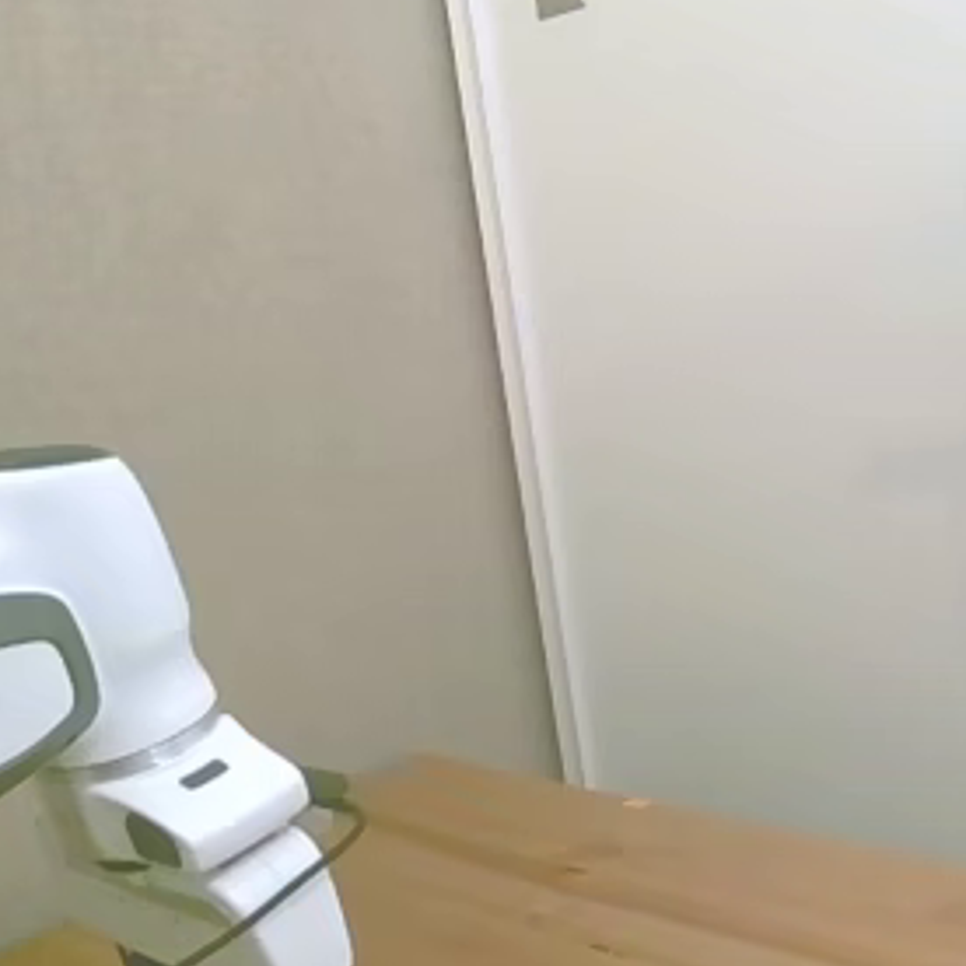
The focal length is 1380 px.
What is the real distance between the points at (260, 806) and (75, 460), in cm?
16.5
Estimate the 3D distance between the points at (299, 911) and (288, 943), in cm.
1.4
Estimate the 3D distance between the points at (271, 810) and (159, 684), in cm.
7.5
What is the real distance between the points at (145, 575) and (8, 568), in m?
0.058
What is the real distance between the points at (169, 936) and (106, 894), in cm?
5.0
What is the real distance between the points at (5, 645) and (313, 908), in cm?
17.2
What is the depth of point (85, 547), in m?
0.570
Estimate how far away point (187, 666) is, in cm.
61.8
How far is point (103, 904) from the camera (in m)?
0.685
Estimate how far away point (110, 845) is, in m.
0.602
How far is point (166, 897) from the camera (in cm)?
64.2
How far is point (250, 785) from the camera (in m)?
0.600
